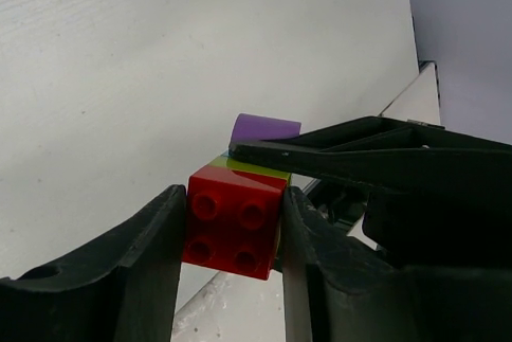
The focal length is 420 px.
The red brick at (233, 229) within 3 centimetres of the fingers' ends?
yes
